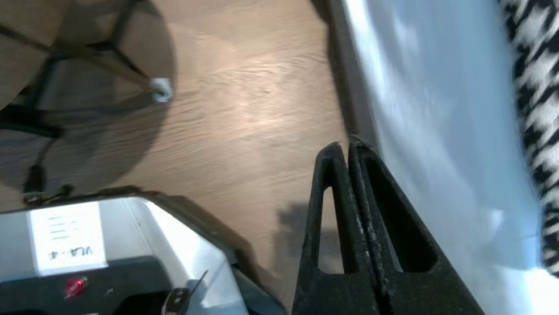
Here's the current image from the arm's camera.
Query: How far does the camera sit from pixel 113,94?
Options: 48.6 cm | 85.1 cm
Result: 85.1 cm
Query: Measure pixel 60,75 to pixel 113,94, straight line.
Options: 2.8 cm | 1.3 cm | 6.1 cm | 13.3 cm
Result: 13.3 cm
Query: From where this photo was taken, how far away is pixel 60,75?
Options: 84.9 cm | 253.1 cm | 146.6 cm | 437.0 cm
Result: 84.9 cm
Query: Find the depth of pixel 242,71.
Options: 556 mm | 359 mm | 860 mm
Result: 860 mm
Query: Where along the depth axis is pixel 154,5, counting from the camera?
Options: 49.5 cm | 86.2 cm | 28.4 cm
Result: 86.2 cm
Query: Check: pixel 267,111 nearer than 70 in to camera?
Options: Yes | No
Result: Yes
